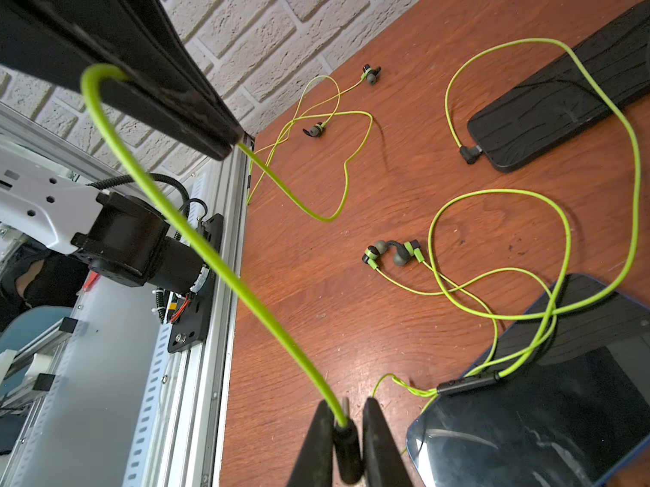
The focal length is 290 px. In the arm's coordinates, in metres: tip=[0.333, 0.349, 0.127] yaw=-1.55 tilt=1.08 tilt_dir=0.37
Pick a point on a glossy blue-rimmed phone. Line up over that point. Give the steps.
Glossy blue-rimmed phone: pixel (577, 422)
Going straight down, the gripper lands at: (351, 417)
Error right in the image ≈ 0.063 m
Error up in the image ≈ 0.001 m
Image right, in the arm's axes = (cos(yaw), sin(yaw)) = (cos(-1.55), sin(-1.55)) = (0.021, -1.000)
Image up, in the arm's axes = (-sin(yaw), cos(yaw)) = (1.000, 0.021)
Move = error right × image right + error up × image up = 0.063 × (0.021, -1.000) + 0.001 × (1.000, 0.021) = (0.002, -0.063) m
Goal = tip + move = (0.333, 0.349) + (0.002, -0.063) = (0.335, 0.286) m
Length of the move = √(0.002² + (-0.063)²) = 0.063 m
Lined up before moving (within 0.02 m)? 0.063 ≥ 0.02, so no
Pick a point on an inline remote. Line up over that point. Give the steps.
Inline remote: pixel (470, 384)
Going straight down, the gripper lands at: (351, 417)
Error right in the image ≈ 0.018 m
Error up in the image ≈ 0.019 m
Image right, in the arm's axes = (cos(yaw), sin(yaw)) = (cos(-1.55), sin(-1.55)) = (0.021, -1.000)
Image up, in the arm's axes = (-sin(yaw), cos(yaw)) = (1.000, 0.021)
Move = error right × image right + error up × image up = 0.018 × (0.021, -1.000) + 0.019 × (1.000, 0.021) = (0.019, -0.018) m
Goal = tip + move = (0.333, 0.349) + (0.019, -0.018) = (0.352, 0.331) m
Length of the move = √(0.019² + (-0.018)²) = 0.026 m
Lined up before moving (within 0.02 m)? 0.026 ≥ 0.02, so no
